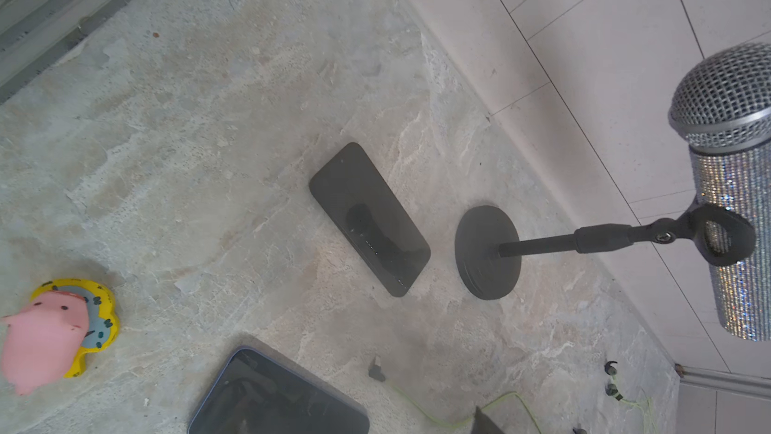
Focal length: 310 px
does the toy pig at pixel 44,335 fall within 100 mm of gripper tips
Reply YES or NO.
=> NO
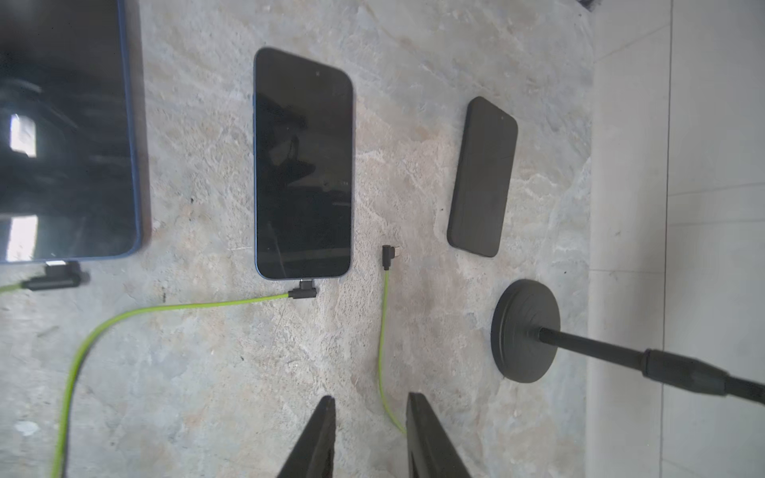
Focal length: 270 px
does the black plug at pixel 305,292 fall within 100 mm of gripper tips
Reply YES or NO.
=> NO
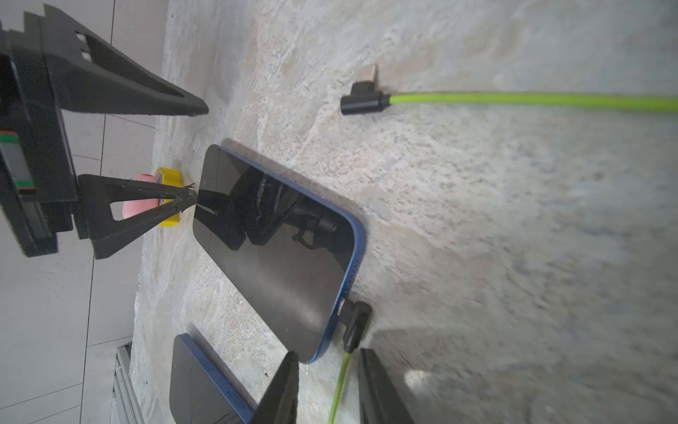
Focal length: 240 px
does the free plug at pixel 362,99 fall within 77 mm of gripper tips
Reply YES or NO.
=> NO
